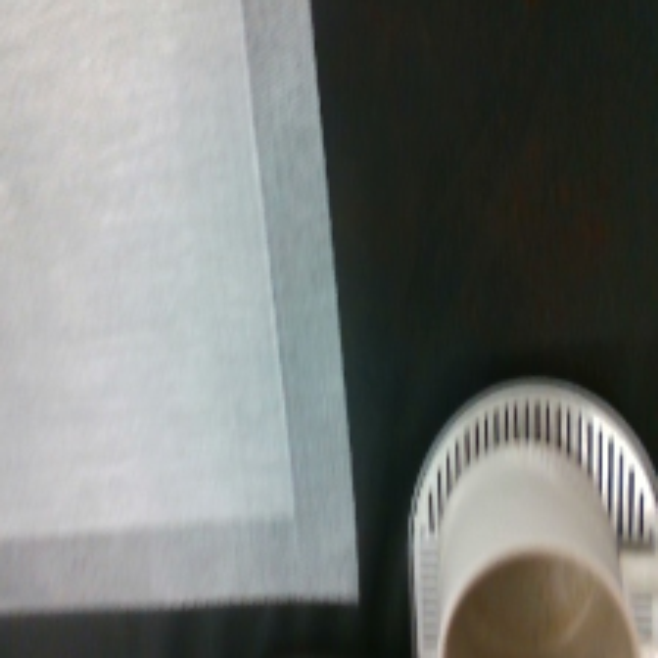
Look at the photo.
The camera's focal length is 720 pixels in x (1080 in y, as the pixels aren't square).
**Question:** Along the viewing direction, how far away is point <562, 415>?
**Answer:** Approx. 41.3 centimetres

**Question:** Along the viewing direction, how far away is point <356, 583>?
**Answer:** Approx. 48.0 centimetres

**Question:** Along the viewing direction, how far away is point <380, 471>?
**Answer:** Approx. 46.4 centimetres

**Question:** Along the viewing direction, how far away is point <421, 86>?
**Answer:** Approx. 41.6 centimetres

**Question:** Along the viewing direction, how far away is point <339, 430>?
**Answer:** Approx. 46.5 centimetres

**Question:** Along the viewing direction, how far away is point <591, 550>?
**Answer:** Approx. 34.3 centimetres

